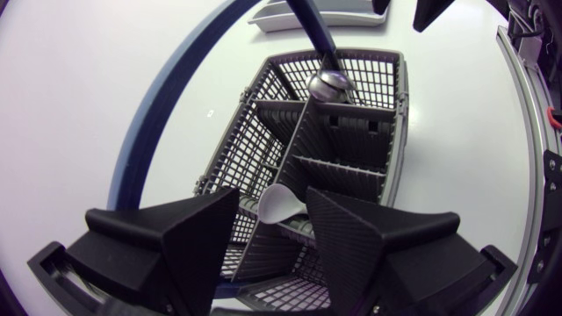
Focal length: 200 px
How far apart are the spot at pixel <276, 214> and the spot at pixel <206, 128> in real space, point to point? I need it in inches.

12.6 inches

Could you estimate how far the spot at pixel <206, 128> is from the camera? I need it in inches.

16.4 inches

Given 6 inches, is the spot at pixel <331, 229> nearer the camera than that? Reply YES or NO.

YES

